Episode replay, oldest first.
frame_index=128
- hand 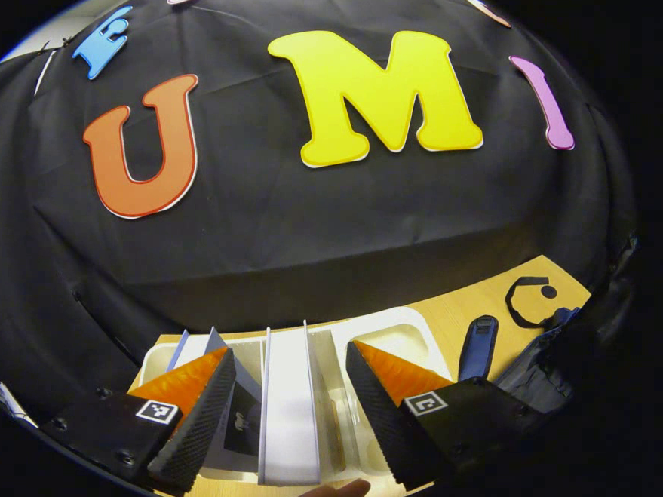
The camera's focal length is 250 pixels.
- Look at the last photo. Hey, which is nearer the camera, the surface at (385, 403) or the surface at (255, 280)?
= surface at (385, 403)
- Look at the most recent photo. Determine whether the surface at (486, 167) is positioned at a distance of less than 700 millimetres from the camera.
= Yep
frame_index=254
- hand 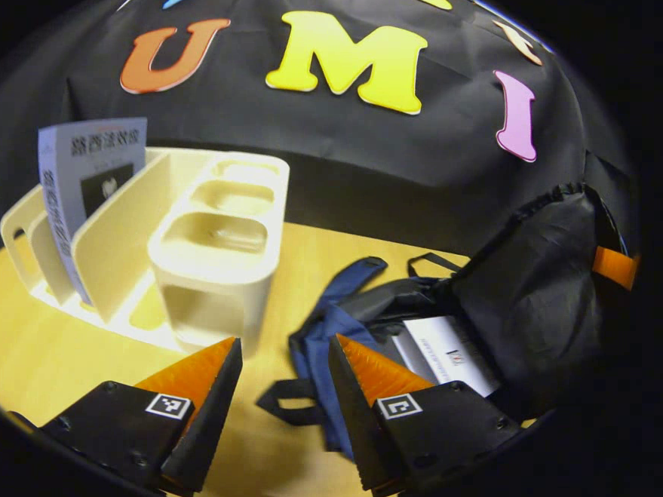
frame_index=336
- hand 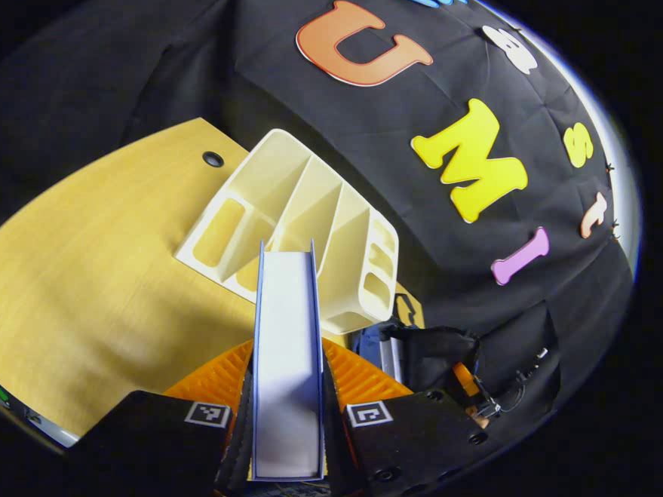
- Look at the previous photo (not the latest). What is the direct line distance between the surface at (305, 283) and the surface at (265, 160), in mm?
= 211
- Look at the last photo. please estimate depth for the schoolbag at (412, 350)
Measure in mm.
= 515
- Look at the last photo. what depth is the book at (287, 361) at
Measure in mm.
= 106
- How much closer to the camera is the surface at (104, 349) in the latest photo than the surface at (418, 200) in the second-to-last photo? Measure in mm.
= 376
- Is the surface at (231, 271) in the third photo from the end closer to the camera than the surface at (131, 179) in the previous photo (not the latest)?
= Nope
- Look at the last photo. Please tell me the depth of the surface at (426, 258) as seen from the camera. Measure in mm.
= 798
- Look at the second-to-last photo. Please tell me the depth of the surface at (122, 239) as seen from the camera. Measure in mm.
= 196
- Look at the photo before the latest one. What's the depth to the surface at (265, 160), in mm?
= 268
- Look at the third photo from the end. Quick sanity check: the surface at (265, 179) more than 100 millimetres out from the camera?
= Yep
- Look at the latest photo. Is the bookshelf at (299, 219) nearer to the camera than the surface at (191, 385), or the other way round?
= surface at (191, 385)
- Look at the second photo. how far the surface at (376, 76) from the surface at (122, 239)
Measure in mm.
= 549
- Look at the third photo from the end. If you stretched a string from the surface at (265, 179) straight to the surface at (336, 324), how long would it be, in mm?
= 261
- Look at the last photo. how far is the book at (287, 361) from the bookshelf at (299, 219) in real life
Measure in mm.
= 390
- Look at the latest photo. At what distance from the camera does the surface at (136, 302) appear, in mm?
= 198
